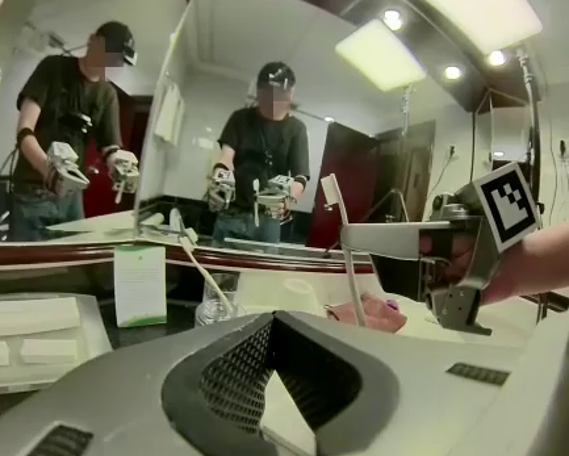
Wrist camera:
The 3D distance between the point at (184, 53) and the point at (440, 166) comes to 7 feet.
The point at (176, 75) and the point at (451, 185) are 7 feet apart.
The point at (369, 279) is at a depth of 2 feet.
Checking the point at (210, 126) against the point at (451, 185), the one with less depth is the point at (451, 185).
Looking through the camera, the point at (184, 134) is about 5 feet away.
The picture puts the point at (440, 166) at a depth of 4 feet.
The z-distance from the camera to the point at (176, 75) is 4 feet.
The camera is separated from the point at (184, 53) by 3 feet.
